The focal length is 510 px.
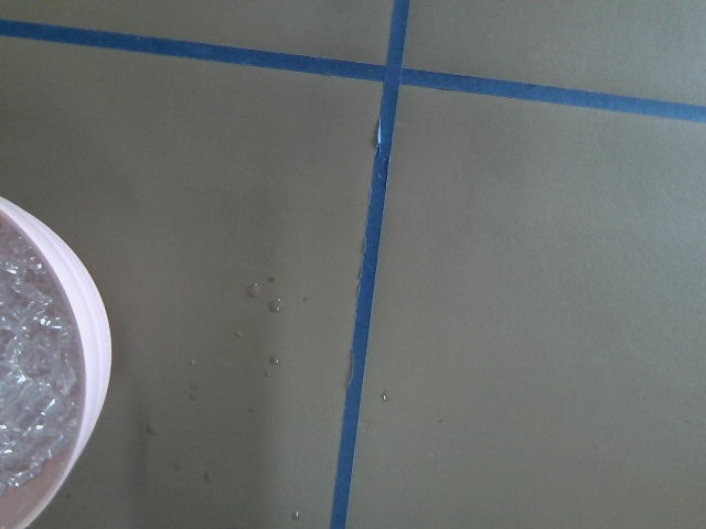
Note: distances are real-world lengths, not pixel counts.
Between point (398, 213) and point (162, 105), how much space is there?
0.17 metres

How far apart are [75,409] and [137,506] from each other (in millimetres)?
99

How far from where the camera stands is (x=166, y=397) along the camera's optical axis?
337mm

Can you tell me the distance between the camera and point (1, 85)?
321mm

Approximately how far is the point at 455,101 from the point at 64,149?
9.88 inches

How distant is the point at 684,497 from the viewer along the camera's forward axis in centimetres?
34.9

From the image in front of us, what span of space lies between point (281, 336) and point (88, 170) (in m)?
0.16

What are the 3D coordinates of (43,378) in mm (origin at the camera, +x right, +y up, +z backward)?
(-174, -65, -285)

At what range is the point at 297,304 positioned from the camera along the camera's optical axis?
0.34m

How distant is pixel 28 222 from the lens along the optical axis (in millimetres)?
252

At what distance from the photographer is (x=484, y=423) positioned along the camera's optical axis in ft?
1.12

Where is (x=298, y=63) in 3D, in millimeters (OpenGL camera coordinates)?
(-35, 126, -323)

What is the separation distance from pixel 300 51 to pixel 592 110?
0.628 ft

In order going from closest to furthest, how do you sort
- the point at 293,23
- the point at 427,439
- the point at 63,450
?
1. the point at 63,450
2. the point at 293,23
3. the point at 427,439

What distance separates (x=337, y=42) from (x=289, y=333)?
18.9cm

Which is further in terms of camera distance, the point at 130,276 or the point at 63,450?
the point at 130,276

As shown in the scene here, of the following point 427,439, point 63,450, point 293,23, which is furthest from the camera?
point 427,439

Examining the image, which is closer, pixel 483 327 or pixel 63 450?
pixel 63 450

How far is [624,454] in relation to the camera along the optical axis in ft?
1.14

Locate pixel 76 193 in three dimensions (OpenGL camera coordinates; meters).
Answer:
(-0.178, 0.045, -0.326)

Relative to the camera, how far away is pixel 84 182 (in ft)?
1.07

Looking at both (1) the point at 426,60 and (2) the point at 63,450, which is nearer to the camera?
(2) the point at 63,450

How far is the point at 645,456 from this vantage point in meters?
0.35
